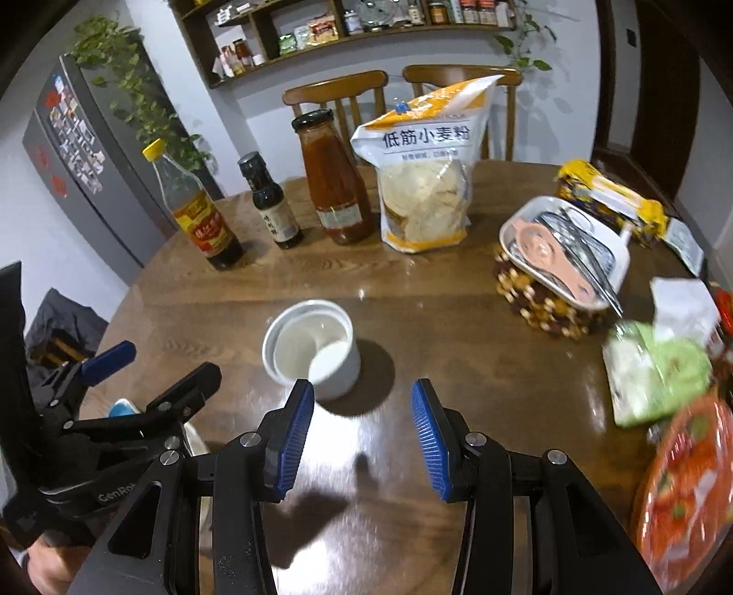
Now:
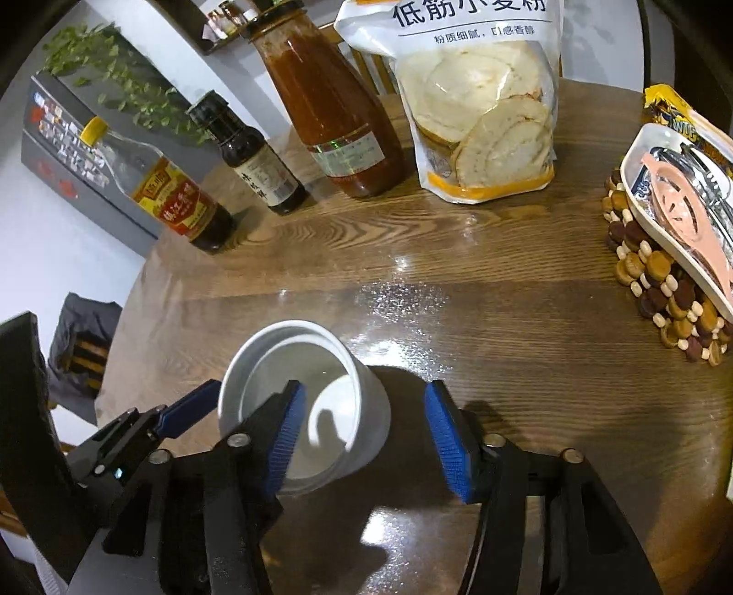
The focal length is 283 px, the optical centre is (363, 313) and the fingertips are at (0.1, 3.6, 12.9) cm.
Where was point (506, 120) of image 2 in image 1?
[433, 205]
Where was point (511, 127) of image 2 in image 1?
[436, 209]
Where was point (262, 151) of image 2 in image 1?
[281, 202]
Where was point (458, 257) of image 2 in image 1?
[401, 282]
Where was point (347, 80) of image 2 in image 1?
[348, 169]
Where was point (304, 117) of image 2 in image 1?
[318, 188]
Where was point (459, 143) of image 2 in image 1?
[406, 217]
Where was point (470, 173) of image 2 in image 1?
[411, 234]
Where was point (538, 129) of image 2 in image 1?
[452, 209]
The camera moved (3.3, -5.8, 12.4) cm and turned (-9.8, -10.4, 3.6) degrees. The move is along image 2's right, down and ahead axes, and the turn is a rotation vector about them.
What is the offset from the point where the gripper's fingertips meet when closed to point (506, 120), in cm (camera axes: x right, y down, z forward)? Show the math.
Same point in image 1: (433, 205)
Lens distortion: too large to triangulate
Depth ~ 12.1 cm
Right of the camera ~ 8.3 cm
Down from the camera ~ -11.3 cm
From the fingertips = (right, down, depth) - fingertips = (8.3, -11.3, 12.1) - (0.1, 3.6, 12.9) = (8.2, -14.9, -0.8) cm
Between the fingers? no
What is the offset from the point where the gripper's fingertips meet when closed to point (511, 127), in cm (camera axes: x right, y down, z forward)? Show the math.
Same point in image 1: (436, 209)
Lens distortion: too large to triangulate
Depth ~ 12.5 cm
Right of the camera ~ 8.8 cm
Down from the camera ~ -11.1 cm
From the fingertips = (right, down, depth) - fingertips = (8.8, -11.1, 12.5) - (0.1, 3.6, 12.9) = (8.7, -14.7, -0.4) cm
Between the fingers? no
